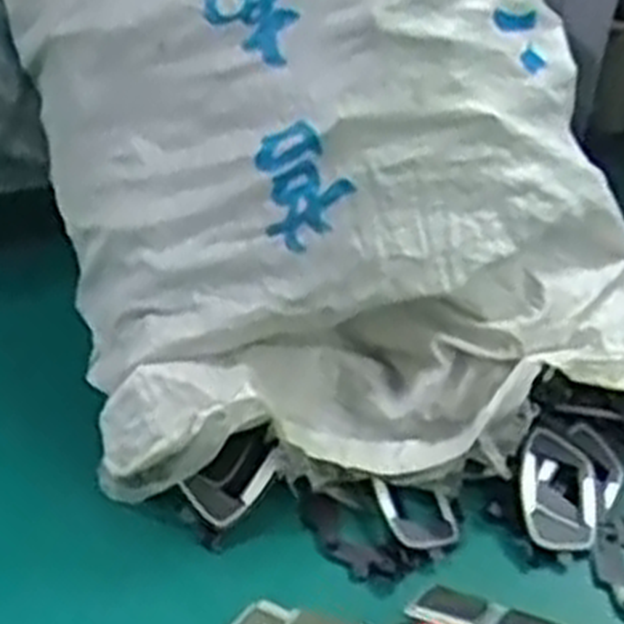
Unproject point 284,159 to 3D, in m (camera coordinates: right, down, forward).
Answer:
(-0.018, -0.100, 0.754)

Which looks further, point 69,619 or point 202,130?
point 202,130

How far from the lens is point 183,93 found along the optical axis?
781 millimetres

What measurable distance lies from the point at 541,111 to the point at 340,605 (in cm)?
37.3

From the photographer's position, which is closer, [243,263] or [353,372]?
[243,263]

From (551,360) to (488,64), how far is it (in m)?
0.218

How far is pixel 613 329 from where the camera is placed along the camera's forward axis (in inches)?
36.08

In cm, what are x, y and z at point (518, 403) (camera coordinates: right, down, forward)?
(14.6, 6.5, 82.4)

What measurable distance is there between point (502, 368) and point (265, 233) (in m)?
0.208

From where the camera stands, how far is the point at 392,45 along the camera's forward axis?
745 millimetres

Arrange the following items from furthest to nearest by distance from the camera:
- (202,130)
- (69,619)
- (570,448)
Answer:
1. (570,448)
2. (202,130)
3. (69,619)

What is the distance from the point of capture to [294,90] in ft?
2.475

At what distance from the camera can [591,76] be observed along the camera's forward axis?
1577 mm

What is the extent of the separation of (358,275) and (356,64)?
0.138 metres

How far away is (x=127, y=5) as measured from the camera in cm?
79.9

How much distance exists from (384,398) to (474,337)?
8.0cm

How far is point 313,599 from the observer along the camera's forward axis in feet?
2.510

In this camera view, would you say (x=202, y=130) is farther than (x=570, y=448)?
No

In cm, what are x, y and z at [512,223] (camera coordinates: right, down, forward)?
(13.8, -6.1, 80.4)

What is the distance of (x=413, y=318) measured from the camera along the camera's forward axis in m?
0.833

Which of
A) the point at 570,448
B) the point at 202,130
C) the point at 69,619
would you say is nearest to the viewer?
the point at 69,619

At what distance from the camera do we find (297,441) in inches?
32.14

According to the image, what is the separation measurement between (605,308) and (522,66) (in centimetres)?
21.5
